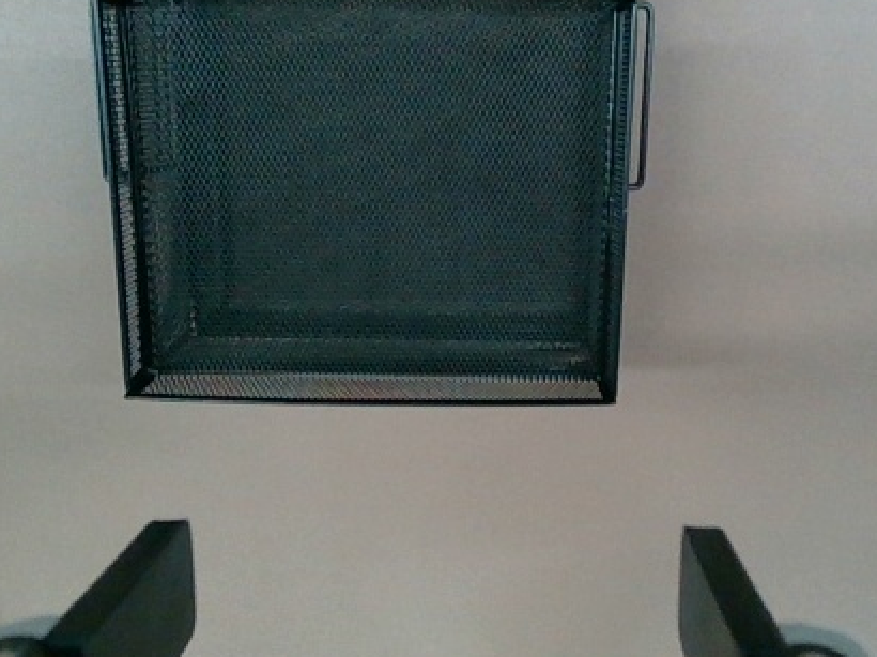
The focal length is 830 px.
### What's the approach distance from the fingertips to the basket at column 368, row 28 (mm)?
Estimated 266 millimeters.

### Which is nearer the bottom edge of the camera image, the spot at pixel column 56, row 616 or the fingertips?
The spot at pixel column 56, row 616 is nearer the bottom of the camera image than the fingertips.

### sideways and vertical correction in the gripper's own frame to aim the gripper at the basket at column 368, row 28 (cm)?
Move the gripper 5 centimeters to the left and 14 centimeters up.

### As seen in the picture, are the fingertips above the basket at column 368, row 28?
No.

